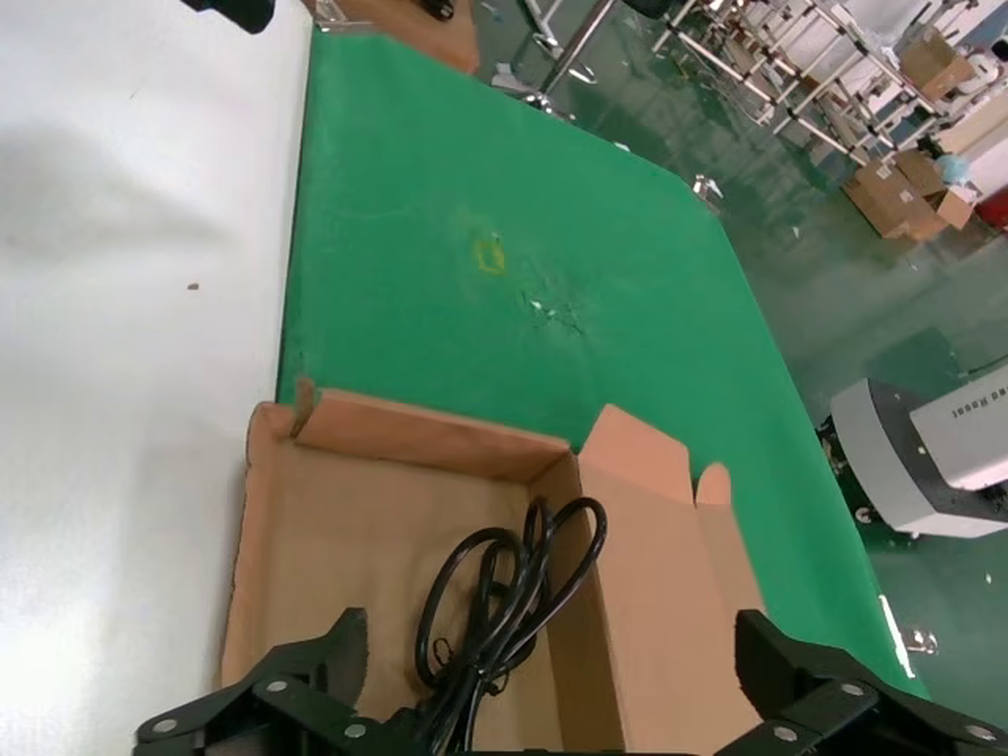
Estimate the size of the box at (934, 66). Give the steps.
Actual span: about 41.1 cm
Opposite edges: (912, 44), (955, 87)
Span in pixels = sqrt((955 - 912)^2 + (87 - 44)^2) = 61 px
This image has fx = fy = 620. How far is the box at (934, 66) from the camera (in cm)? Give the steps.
Depth = focal length * actual span / span in pixels = 620 * 41.1 / 61 = 417.7 cm
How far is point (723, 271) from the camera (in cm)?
81.5
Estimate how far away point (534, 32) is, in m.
2.995
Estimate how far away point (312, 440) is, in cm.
36.1
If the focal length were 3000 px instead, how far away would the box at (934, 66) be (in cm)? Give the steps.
Depth = focal length * actual span / span in pixels = 3000 * 41.1 / 61 = 2021.3 cm
